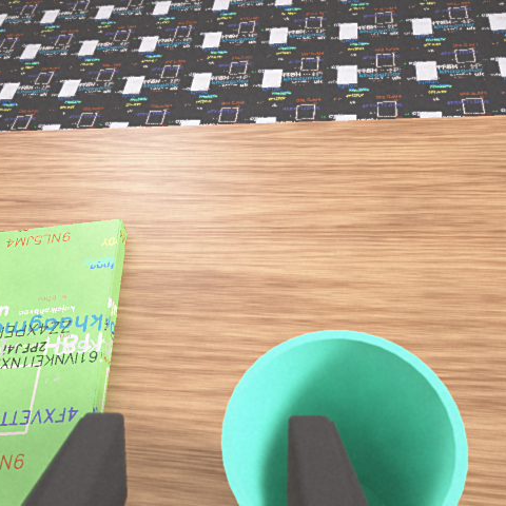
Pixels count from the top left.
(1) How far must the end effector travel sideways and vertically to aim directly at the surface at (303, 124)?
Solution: 4.9 cm right, 7.3 cm up
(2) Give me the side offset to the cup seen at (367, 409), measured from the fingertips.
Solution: 5.3 cm right
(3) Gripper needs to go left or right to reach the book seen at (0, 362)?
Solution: left
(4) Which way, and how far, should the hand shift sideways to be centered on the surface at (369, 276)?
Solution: 7.9 cm right
